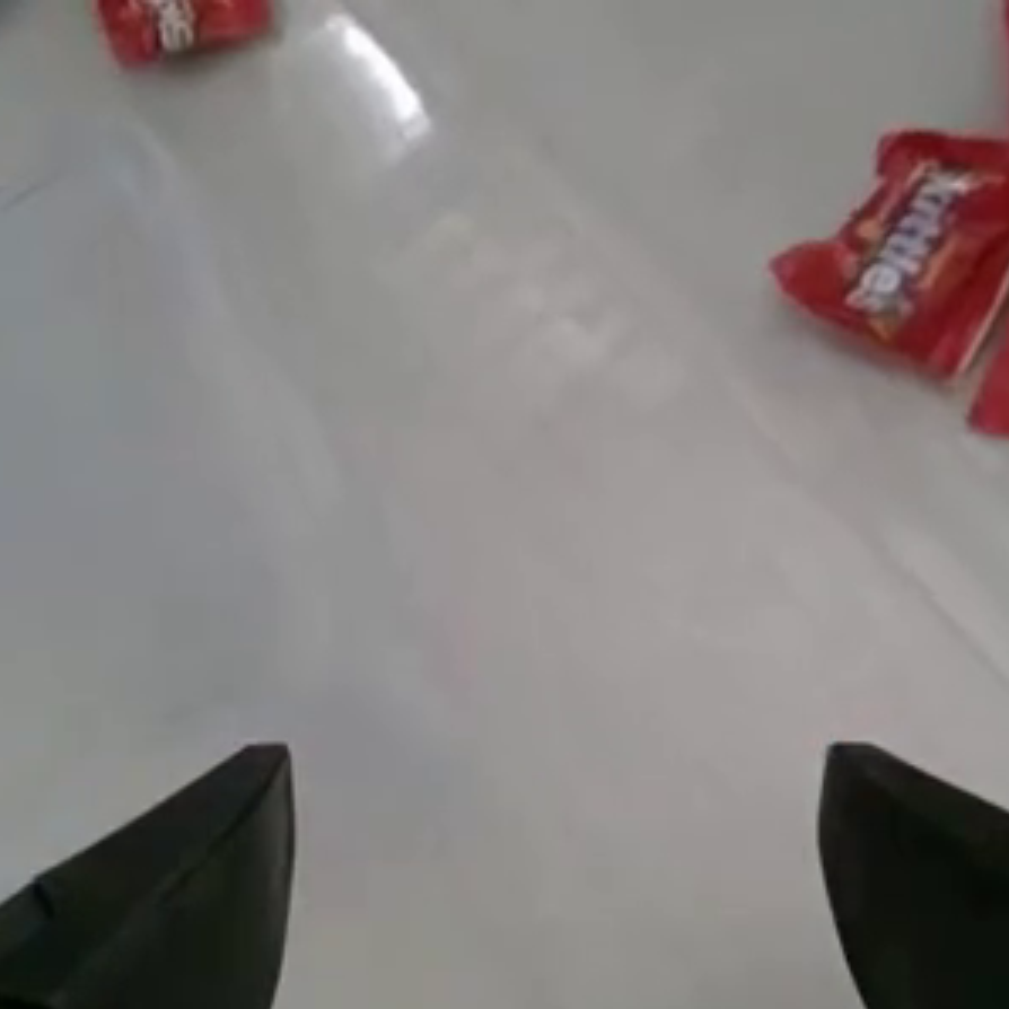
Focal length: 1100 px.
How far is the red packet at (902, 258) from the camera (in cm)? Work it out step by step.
Actual span ≈ 6.4 cm
Edge pixels: (859, 333), (972, 140)
Span in the image = √((972 - 859)² + (333 - 140)²) = 224 px
Depth = focal length · actual span / span in the image = 1100 · 6.4 / 224 = 31.4 cm
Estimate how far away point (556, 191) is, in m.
0.41
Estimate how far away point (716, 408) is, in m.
0.36
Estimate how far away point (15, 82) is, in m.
0.54
